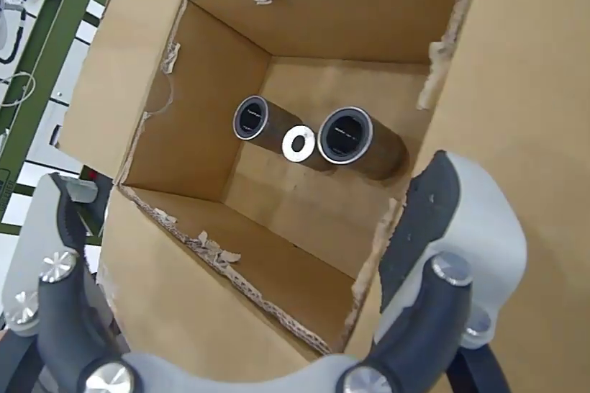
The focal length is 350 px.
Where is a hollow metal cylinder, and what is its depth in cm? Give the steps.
Position in the image: (265, 116)
Opposite edges: (254, 144), (275, 105)
Size in the image = sqrt((275 - 254)^2 + (144 - 105)^2) = 44 px
Actual size ≈ 4.8 cm
Depth = focal length * actual size / size in the image = 350 * 4.8 / 44 = 38.2 cm
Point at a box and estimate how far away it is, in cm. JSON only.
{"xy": [578, 85], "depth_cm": 12.4}
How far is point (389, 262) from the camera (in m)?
0.089
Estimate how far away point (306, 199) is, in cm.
38.5
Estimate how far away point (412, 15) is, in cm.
25.0
